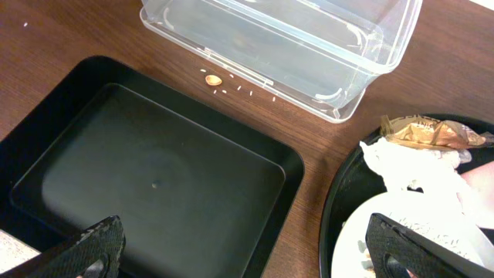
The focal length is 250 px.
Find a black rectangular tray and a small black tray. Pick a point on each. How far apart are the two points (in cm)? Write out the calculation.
Black rectangular tray: at (122, 150), depth: about 28.1 cm
Small black tray: at (357, 184), depth: about 29.1 cm
Gap across the image: about 27.2 cm
Depth gap = 29.1 - 28.1 = 1.0 cm
Total distance = sqrt(gap across the image^2 + depth gap^2) = sqrt(27.2^2 + 1.0^2) = 27.2 cm
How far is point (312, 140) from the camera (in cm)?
31.0
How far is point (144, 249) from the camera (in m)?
0.247
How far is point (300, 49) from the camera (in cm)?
25.5
